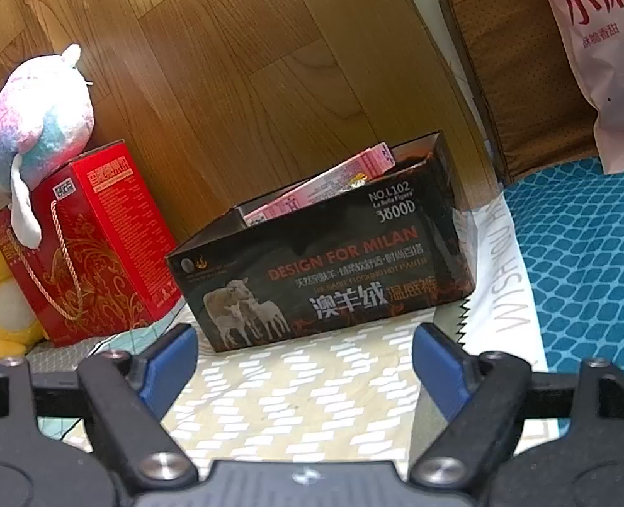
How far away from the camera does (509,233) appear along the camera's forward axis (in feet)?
0.961

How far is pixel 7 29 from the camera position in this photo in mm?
490

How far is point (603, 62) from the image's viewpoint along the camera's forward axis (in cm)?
25.8

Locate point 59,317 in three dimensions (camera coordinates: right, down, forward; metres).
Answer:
(-0.320, 0.086, 0.533)

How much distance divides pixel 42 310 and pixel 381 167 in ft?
1.571

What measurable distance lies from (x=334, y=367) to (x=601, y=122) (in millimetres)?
260

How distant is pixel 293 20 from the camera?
36.4 cm

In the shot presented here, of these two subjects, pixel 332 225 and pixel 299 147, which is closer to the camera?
pixel 332 225

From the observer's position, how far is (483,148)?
0.369 metres

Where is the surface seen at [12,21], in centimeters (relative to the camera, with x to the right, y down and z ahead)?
(-40.5, -30.6, 48.1)

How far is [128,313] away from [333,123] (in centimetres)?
29.8

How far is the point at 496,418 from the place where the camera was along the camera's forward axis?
68mm

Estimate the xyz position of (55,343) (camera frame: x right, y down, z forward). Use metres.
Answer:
(-0.344, 0.126, 0.559)

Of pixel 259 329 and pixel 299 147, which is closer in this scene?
pixel 259 329

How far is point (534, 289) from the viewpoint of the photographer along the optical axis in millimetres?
226

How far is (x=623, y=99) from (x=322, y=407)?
0.279m

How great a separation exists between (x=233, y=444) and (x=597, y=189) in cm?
27.6

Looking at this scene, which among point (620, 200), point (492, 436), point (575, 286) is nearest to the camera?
point (492, 436)

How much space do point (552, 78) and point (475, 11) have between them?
80mm

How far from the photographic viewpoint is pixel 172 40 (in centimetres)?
42.0

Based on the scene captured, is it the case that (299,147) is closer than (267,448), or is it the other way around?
(267,448)

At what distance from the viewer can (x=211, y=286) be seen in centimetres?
30.6

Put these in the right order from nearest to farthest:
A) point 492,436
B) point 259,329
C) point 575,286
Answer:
point 492,436
point 575,286
point 259,329
